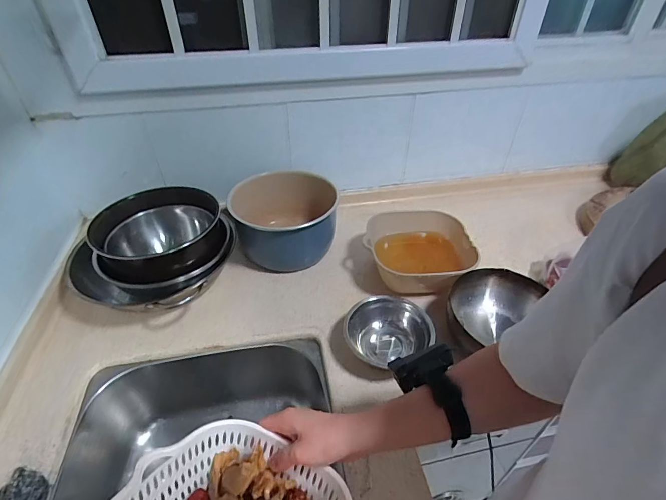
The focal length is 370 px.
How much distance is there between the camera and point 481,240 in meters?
0.94

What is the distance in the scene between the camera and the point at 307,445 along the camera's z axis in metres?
0.38

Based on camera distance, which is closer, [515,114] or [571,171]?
[515,114]

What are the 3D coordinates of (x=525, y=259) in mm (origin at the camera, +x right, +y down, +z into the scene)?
(470, 23, 896)

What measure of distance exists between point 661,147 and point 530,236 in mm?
450

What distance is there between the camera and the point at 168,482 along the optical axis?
1.218ft

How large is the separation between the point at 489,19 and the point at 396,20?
0.23 metres

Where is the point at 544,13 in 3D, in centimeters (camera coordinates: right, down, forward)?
(48.8, -54.6, 84.5)

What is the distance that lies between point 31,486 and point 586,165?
150.7 cm

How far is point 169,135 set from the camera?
0.82 m

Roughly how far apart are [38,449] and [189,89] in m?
0.68

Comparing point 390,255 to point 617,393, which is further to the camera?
point 390,255

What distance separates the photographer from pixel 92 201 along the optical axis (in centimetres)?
83.1

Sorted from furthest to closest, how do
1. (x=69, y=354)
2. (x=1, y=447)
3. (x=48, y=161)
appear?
(x=48, y=161), (x=69, y=354), (x=1, y=447)

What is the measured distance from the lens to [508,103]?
3.400 ft

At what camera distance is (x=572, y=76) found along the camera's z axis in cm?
105.7

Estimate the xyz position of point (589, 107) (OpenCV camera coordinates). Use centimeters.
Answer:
(78.0, -43.3, 111.2)

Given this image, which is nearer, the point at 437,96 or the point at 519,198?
the point at 437,96

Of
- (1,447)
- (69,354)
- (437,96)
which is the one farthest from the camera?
(437,96)

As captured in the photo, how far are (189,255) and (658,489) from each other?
2.263 feet

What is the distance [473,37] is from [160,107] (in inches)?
30.28

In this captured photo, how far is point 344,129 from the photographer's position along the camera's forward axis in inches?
36.64

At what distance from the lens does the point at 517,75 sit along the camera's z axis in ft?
3.28
